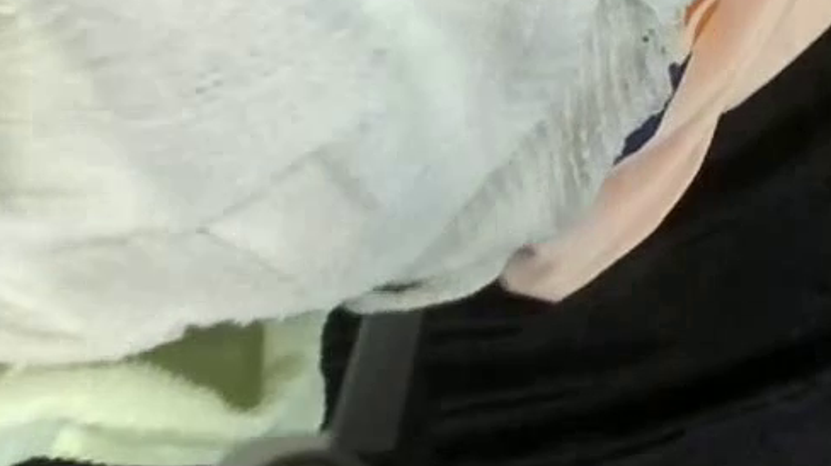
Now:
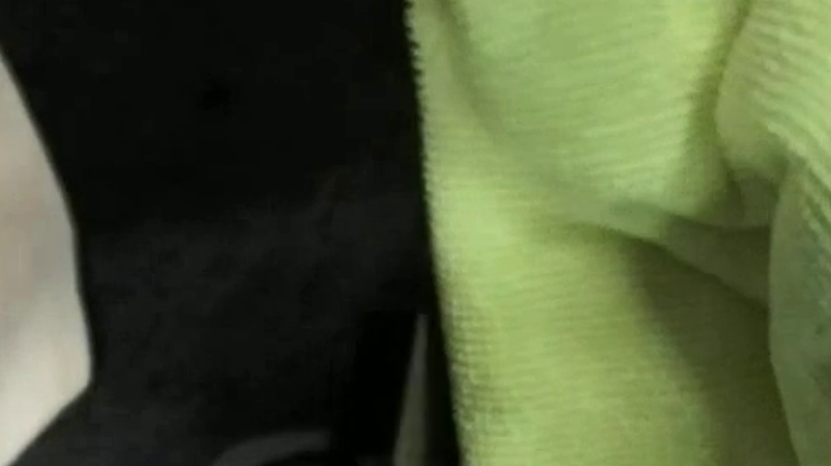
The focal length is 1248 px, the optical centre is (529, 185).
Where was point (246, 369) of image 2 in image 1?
out of view
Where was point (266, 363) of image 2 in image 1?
out of view
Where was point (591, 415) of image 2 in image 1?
out of view
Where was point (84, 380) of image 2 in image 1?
out of view
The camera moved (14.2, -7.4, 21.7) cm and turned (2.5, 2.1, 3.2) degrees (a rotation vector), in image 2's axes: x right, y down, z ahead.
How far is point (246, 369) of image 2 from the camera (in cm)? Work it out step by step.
In image 1: out of view, so can't triangulate
Depth ≈ 17.6 cm
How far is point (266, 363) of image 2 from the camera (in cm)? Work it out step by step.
In image 1: out of view, so can't triangulate
Depth ≈ 17.7 cm
